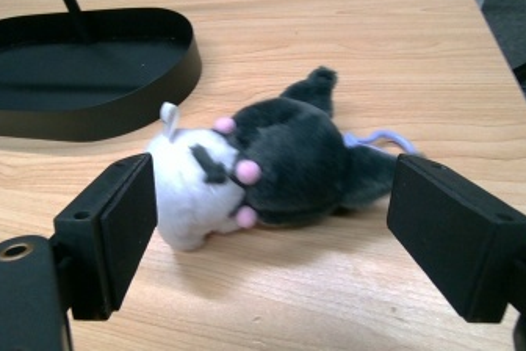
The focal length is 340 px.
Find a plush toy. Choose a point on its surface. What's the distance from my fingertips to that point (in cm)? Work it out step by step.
Where the fingertips would meet: at (270, 182), depth ≈ 11.2 cm
Plush toy: at (268, 170), depth ≈ 15.2 cm
Ahead = object depth − fingertip depth = 15.2 − 11.2 = 4.0 cm
Right of the fingertips ≈ 0.2 cm
Down from the fingertips ≈ -0.3 cm
Total distance = √(ahead² + right² + down²) = √(4.0² + 0.2² + (-0.3)²) = 4.0 cm
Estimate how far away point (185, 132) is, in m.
0.165
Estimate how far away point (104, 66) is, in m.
0.320
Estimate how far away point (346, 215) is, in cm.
17.6
